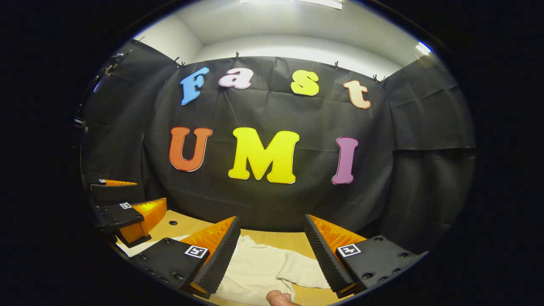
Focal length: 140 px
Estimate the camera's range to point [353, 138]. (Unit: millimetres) 755 millimetres
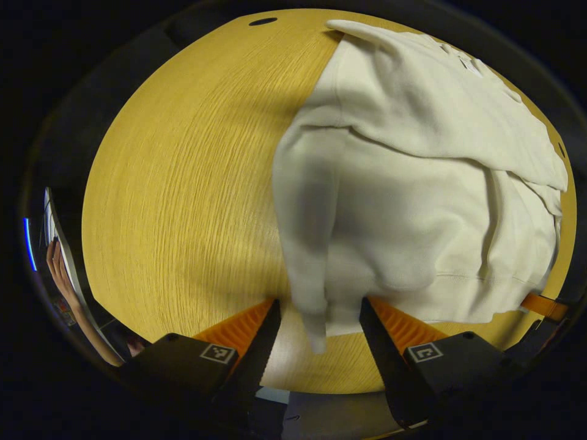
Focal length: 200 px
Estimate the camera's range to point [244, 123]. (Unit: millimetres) 147 millimetres
